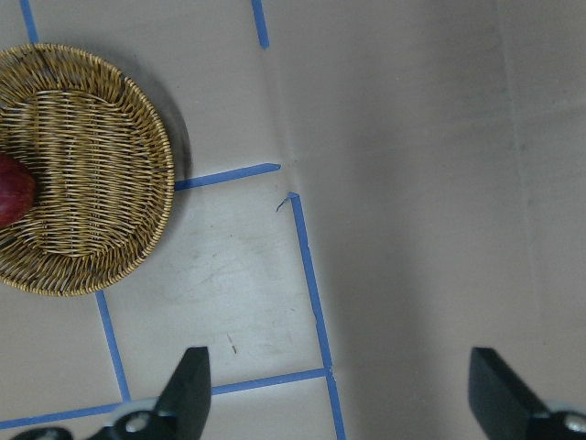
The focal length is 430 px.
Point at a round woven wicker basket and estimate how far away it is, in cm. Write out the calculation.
Location: (78, 123)
Edges: (86, 53), (86, 292)
Size in pixels = 292 − 53 = 239 px
Real size ≈ 23.8 cm
Distance = focal length × real size / size in pixels = 430 × 23.8 / 239 = 42.8 cm
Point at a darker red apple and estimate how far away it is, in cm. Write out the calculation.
Location: (16, 182)
Edges: (17, 161), (17, 220)
Size in pixels = 220 − 161 = 59 px
Real size ≈ 6.0 cm
Distance = focal length × real size / size in pixels = 430 × 6.0 / 59 = 43.7 cm
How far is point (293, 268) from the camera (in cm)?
46.9
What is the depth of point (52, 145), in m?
0.451
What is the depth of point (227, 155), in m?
0.452
